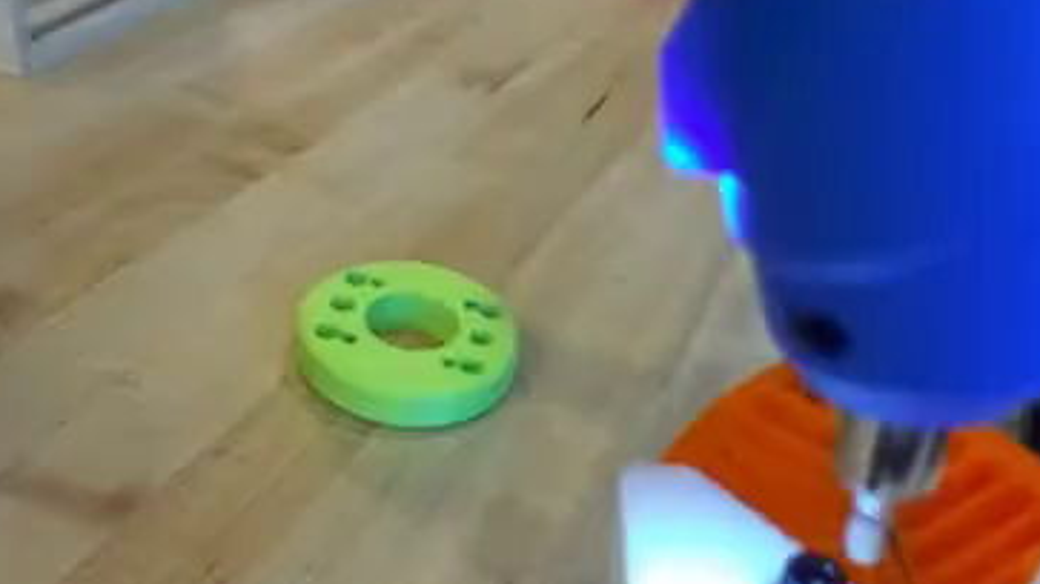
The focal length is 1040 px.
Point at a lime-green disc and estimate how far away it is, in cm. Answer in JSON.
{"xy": [405, 330], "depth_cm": 43.6}
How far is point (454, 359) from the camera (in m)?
0.406
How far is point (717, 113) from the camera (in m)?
0.086
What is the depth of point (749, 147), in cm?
8.5
